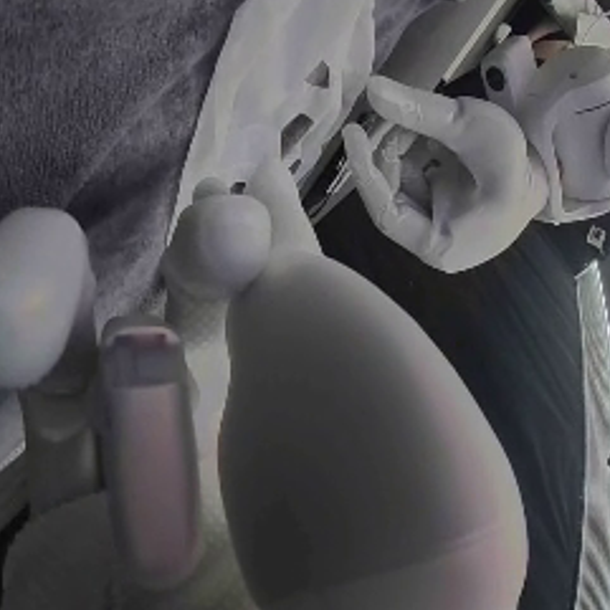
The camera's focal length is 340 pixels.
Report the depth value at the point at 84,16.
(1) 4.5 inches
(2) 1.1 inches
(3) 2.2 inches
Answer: (3) 2.2 inches
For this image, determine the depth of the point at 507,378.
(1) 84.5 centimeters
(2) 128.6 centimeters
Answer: (2) 128.6 centimeters
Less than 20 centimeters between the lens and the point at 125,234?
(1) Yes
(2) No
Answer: (1) Yes
